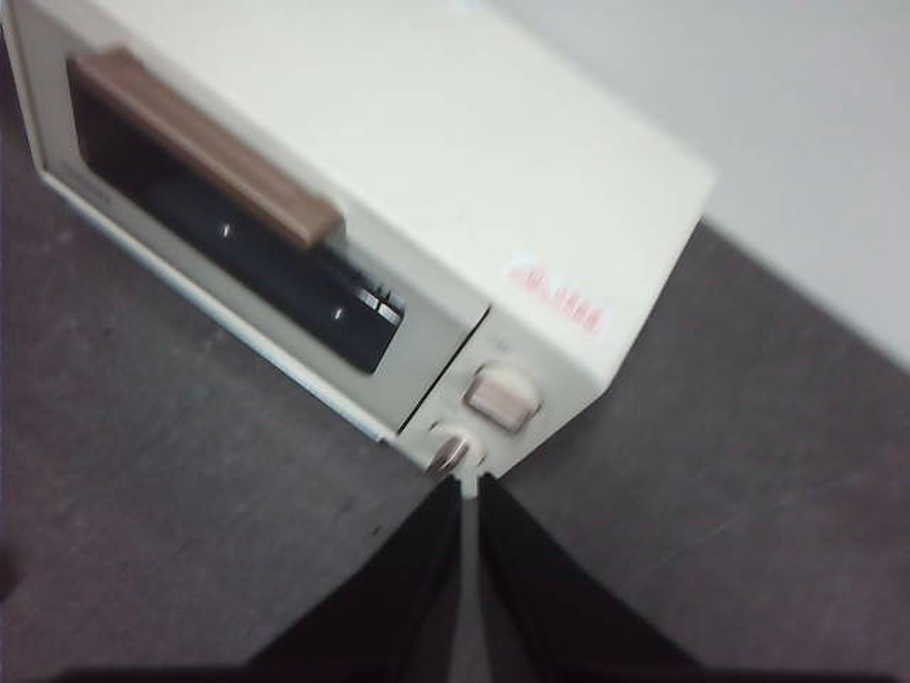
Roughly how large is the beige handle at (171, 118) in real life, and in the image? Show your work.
Real span ≈ 13.2 cm
Edge pixels: (88, 55), (324, 235)
Span in the image = √((324 - 88)² + (235 - 55)²) = 297 px
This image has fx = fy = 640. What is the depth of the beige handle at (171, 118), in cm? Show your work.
Depth = focal length · real span / span in the image = 640 · 13.2 / 297 = 28.4 cm
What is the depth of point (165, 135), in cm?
28.0
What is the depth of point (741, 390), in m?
0.612
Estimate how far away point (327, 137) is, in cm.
29.5
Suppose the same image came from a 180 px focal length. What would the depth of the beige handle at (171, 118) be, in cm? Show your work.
Depth = focal length · real span / span in the image = 180 · 13.2 / 297 = 8.0 cm
